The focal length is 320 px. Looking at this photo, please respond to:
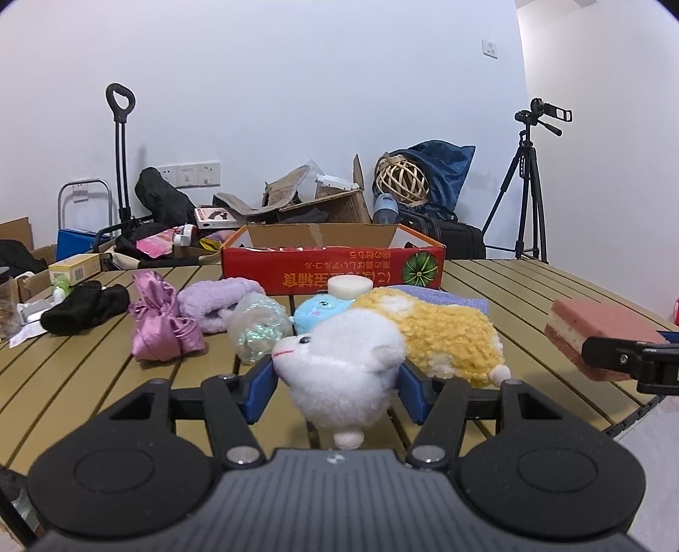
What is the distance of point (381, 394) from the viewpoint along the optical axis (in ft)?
0.415

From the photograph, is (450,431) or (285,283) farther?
(285,283)

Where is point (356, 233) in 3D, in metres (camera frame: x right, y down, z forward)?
(0.041, -0.108, 0.669)

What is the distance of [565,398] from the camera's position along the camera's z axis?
0.704 ft

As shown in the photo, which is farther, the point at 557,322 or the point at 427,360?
the point at 557,322

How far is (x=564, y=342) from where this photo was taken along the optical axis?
0.584ft

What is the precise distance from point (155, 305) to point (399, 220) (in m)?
0.681

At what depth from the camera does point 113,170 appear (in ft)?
3.183

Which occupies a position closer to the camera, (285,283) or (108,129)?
(285,283)

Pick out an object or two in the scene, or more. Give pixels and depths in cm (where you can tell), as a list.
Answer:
- crinkly clear bag [258,326]
- pink satin pouch [163,325]: 25.7 cm
- black sock [86,308]: 31.0 cm
- white-and-yellow plush animal [445,333]: 16.1 cm
- blue plush [316,311]
- red cardboard box [332,265]: 44.5 cm

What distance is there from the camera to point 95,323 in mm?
323

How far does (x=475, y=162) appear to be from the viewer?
4.110 ft

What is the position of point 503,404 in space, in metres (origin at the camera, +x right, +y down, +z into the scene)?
(0.048, 0.035, 0.078)

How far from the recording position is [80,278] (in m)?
0.488

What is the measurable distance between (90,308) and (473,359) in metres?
0.423

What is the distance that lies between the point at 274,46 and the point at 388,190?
736 mm

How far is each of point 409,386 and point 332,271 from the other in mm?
340

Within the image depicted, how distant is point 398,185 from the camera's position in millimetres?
1051
